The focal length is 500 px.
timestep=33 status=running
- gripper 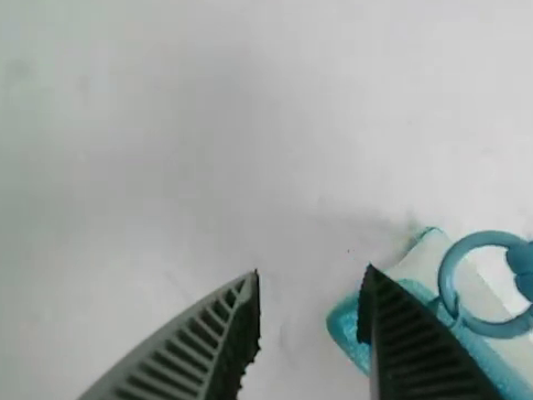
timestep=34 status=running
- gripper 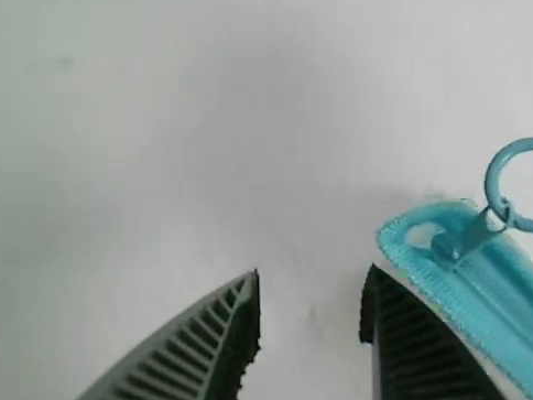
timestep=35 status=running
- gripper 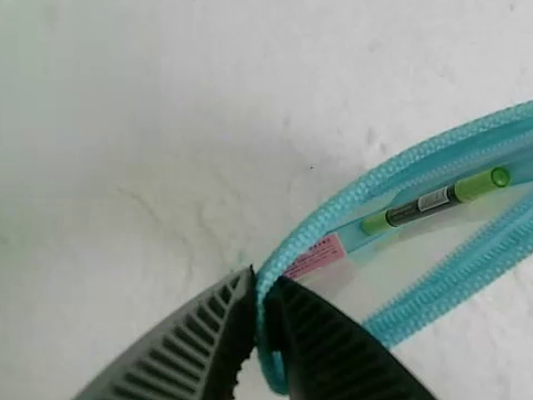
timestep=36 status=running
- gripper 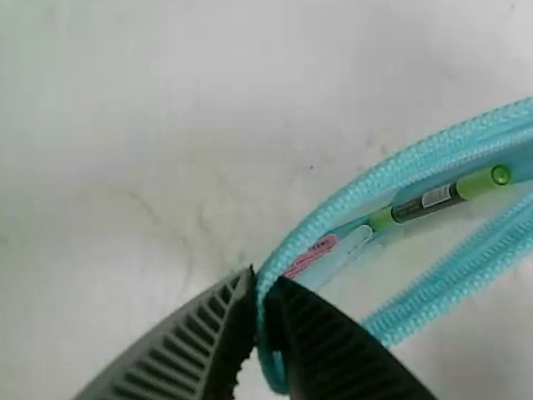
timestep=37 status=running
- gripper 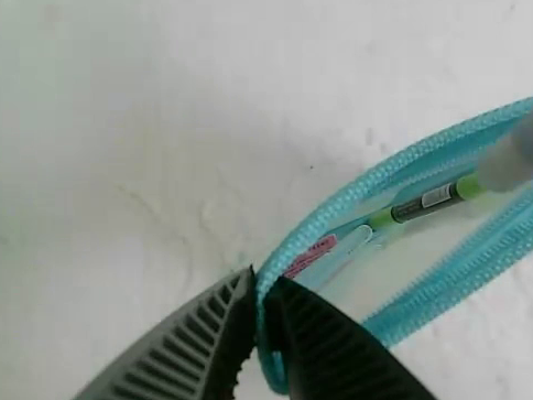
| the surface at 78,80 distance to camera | 354 millimeters |
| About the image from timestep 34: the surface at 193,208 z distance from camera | 351 millimeters |
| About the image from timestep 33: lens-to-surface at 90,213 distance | 340 millimeters |
